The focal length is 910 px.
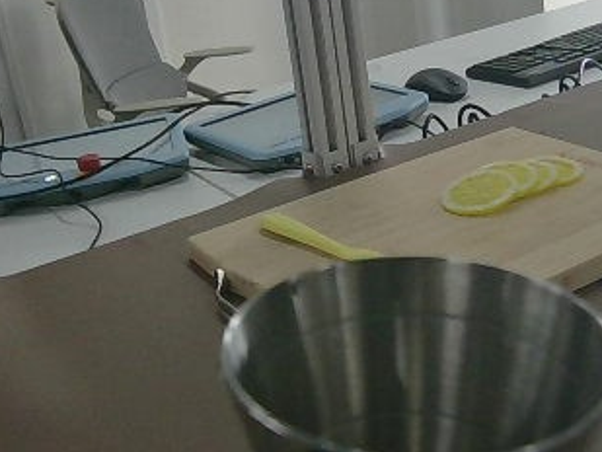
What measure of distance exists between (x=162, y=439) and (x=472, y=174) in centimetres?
32.7

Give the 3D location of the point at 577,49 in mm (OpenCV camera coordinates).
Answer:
(451, -287, 1443)

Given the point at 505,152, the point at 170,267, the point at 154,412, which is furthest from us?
the point at 505,152

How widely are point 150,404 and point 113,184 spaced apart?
66.0 cm

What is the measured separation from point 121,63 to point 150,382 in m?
1.85

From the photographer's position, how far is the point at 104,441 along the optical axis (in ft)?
1.63

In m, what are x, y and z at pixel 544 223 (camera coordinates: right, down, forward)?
(0.169, -0.002, 0.624)

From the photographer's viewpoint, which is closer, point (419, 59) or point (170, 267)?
point (170, 267)

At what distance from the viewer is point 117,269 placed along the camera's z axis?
69.4 centimetres

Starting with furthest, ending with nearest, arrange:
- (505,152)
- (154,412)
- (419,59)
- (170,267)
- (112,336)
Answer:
(419,59), (505,152), (170,267), (112,336), (154,412)

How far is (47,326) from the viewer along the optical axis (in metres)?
0.62

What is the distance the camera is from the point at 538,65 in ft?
4.58

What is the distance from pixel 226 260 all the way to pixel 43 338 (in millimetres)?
130

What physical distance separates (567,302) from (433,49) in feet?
4.93

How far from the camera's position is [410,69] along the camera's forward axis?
154.1 centimetres

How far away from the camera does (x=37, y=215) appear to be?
44.18 inches

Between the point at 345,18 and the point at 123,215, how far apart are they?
440 mm

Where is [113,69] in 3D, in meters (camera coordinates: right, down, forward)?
(-0.463, -0.389, 2.242)

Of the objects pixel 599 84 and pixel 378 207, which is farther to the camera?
pixel 599 84

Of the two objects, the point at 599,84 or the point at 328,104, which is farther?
the point at 599,84

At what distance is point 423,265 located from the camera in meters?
0.22

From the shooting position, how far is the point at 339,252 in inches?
24.27

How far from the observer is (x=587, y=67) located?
4.521ft
